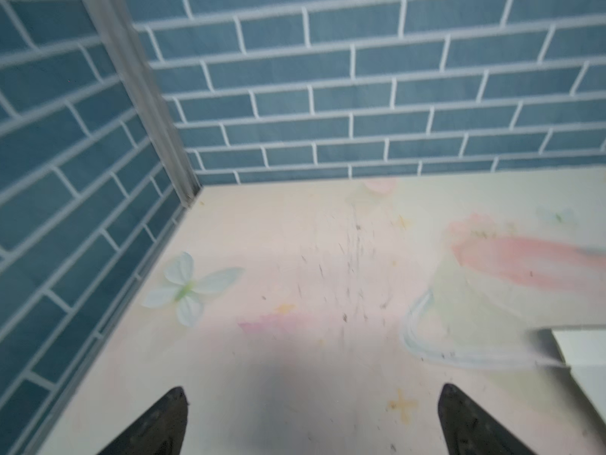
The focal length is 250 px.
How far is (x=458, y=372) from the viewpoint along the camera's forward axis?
20.4cm

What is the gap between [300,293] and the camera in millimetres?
284

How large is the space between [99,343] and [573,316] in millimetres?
529

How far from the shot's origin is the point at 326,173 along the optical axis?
491 millimetres

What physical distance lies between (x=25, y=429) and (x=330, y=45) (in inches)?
21.09

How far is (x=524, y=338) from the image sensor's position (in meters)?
0.219

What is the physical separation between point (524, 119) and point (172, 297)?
0.561 meters

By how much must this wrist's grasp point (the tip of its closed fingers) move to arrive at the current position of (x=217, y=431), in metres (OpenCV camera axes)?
(-0.070, 0.093, 0.104)

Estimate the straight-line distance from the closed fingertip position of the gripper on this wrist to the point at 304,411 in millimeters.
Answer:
135

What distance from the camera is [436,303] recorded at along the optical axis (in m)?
0.255

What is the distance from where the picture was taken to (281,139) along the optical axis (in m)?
0.461

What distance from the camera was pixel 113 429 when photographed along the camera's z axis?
0.668 feet

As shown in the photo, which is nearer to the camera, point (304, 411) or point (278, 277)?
point (304, 411)

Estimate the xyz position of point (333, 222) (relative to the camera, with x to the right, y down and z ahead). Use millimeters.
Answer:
(45, -5, 369)

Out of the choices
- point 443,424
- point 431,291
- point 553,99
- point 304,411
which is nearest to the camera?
point 443,424

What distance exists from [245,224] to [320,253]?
12.9 cm

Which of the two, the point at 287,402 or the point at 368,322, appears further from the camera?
the point at 368,322

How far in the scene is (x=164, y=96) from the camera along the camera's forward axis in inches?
17.22

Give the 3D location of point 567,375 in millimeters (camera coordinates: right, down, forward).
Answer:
(217, 113, 193)

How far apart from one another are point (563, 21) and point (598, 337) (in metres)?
0.359

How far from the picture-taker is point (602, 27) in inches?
13.15

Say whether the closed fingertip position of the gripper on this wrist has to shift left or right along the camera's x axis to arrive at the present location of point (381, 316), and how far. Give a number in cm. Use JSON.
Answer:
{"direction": "right", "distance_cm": 7.9}

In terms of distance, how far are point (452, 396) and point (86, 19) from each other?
509mm

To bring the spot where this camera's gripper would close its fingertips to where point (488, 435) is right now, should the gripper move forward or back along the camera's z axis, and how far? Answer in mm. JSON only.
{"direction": "back", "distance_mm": 27}

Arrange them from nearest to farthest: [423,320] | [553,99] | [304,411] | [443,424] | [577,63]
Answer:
[443,424], [304,411], [423,320], [577,63], [553,99]

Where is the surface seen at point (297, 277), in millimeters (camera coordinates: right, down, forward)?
(-6, 57, 300)
